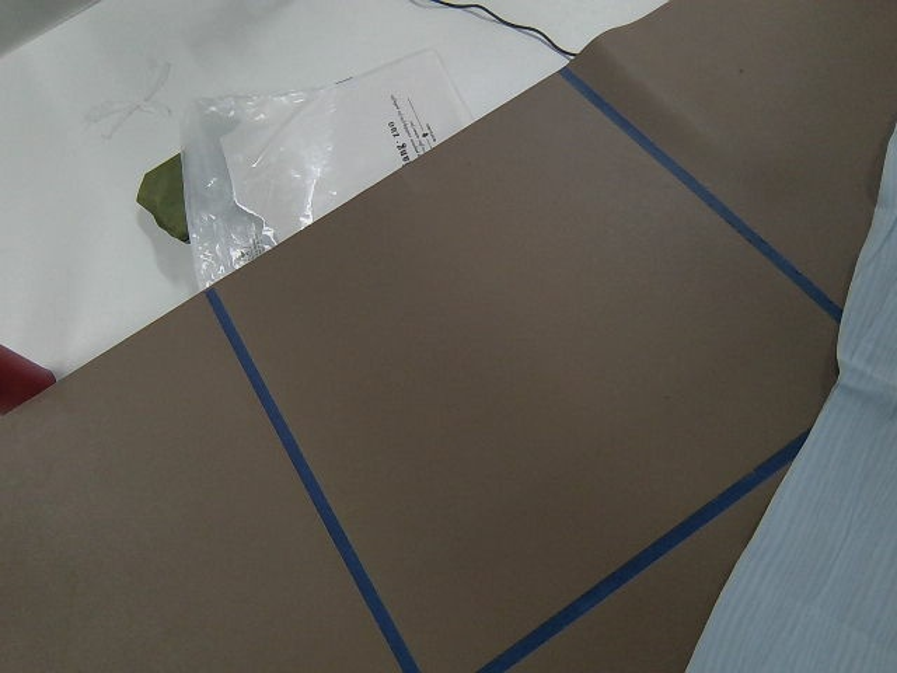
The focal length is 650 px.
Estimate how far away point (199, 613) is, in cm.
47.5
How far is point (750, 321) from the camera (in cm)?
49.9
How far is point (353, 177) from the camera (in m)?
0.757
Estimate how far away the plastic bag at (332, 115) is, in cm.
80.1
